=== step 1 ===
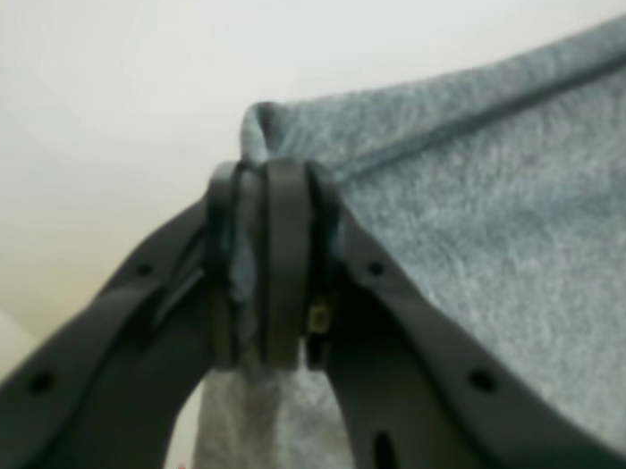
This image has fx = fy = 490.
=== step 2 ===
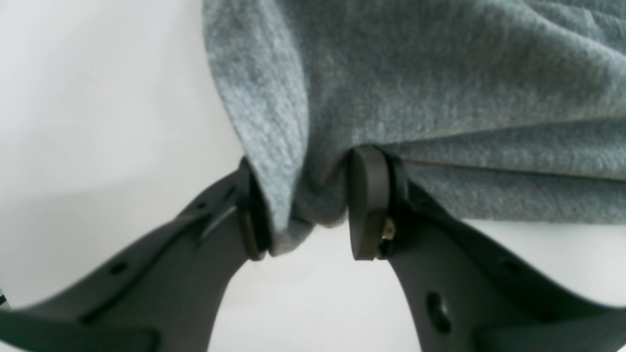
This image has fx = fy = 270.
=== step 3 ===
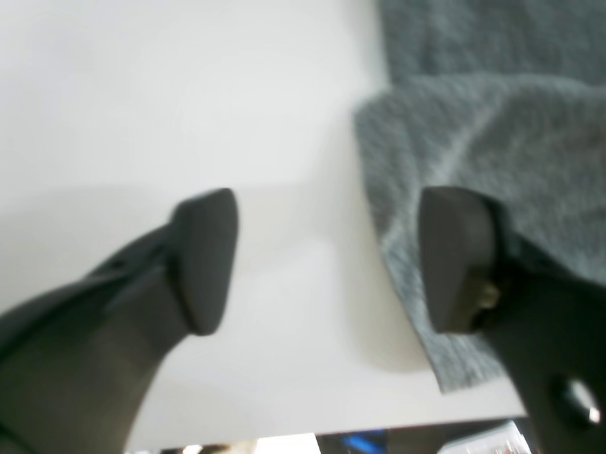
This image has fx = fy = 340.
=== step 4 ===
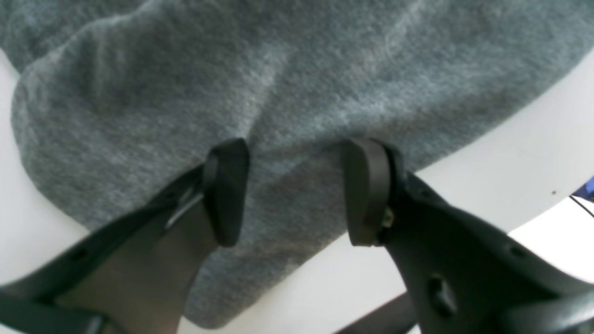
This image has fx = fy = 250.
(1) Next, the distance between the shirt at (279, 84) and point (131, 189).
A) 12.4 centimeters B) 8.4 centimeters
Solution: B
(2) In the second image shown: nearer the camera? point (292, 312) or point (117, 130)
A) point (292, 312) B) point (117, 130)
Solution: B
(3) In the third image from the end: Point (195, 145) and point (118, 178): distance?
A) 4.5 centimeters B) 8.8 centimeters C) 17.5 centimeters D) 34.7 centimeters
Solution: A
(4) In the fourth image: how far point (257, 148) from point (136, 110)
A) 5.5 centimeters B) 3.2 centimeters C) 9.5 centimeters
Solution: A
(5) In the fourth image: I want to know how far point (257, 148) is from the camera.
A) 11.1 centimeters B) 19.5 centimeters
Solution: A
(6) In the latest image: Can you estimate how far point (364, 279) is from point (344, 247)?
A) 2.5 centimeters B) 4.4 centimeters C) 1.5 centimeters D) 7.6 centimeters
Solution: A
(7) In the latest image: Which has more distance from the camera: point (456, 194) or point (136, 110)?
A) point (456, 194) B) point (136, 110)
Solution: A
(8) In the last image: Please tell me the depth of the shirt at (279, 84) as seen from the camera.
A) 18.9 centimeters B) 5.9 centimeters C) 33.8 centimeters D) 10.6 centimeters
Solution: D
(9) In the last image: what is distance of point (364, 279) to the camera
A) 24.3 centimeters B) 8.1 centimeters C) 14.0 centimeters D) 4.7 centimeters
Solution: C
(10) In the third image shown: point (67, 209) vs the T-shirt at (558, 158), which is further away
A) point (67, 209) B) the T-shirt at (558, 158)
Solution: A
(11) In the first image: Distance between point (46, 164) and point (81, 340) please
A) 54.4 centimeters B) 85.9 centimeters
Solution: A
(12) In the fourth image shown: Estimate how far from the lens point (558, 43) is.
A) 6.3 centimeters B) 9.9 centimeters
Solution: B
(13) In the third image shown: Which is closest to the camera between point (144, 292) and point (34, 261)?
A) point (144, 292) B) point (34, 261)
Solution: A
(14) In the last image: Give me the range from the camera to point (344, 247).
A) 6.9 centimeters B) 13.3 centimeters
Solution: B
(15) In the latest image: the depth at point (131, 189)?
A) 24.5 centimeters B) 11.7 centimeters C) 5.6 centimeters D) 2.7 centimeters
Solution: B
